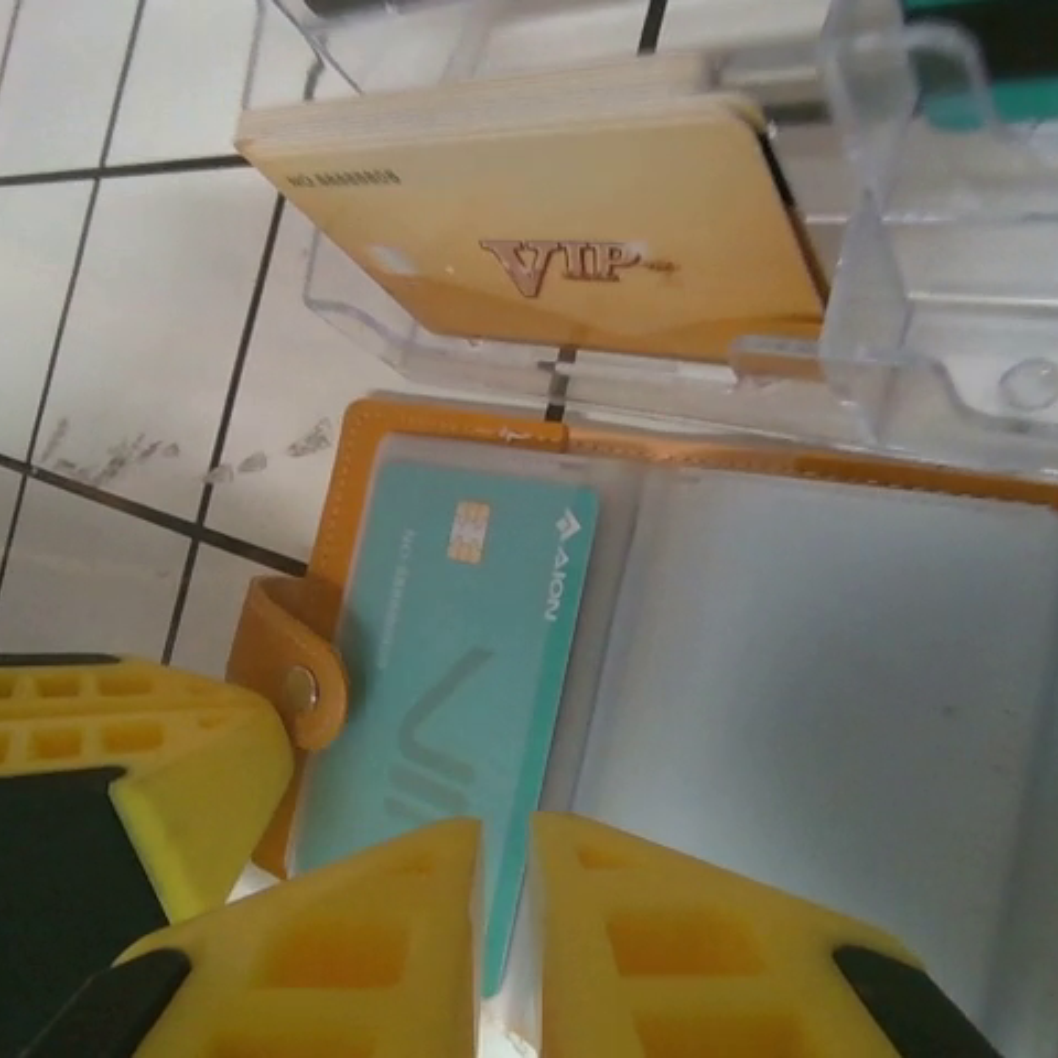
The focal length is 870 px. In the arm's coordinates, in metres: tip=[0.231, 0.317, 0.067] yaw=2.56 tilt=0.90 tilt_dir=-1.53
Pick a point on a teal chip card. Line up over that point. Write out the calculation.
Teal chip card: pixel (468, 664)
Going straight down, the gripper lands at: (681, 825)
Gap right in the picture: about -0.039 m
Gap up in the picture: about 0.025 m
Picture right, in the arm's axes = (cos(yaw), sin(yaw)) = (cos(2.56), sin(2.56)) = (-0.836, 0.549)
Picture up, in the arm's axes = (-sin(yaw), cos(yaw)) = (-0.549, -0.836)
Move = gap right * picture right + gap up * picture up = -0.039 * (-0.836, 0.549) + 0.025 * (-0.549, -0.836) = (0.019, -0.042) m
Target = tip + move = (0.231, 0.317) + (0.019, -0.042) = (0.250, 0.275) m
Distance to move = sqrt(0.019^2 + (-0.042)^2) = 0.046 m
Lined up before the move (within 0.02 m)? 0.046 >= 0.02, so no
